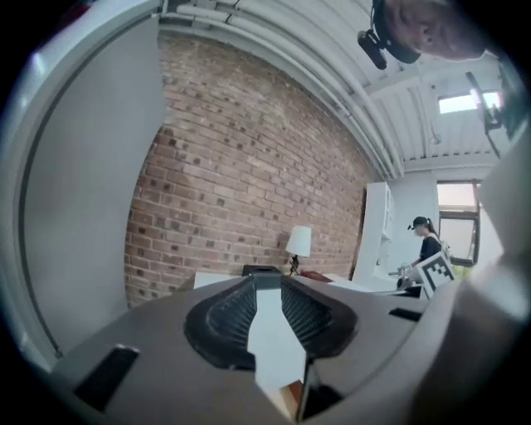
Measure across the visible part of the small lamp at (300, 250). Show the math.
Physical span ≈ 14.2 cm
Edge pixels: (286, 250), (309, 250)
Span in pixels = 309 - 286 = 23 px
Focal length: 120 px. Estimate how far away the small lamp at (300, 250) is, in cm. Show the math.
Depth = focal length * physical span / span in pixels = 120 * 14.2 / 23 = 74.1 cm
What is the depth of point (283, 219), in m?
0.86
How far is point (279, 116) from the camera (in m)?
0.81
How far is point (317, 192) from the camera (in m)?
1.02
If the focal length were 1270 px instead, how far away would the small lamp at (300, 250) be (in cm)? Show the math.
Depth = focal length * physical span / span in pixels = 1270 * 14.2 / 23 = 784.1 cm
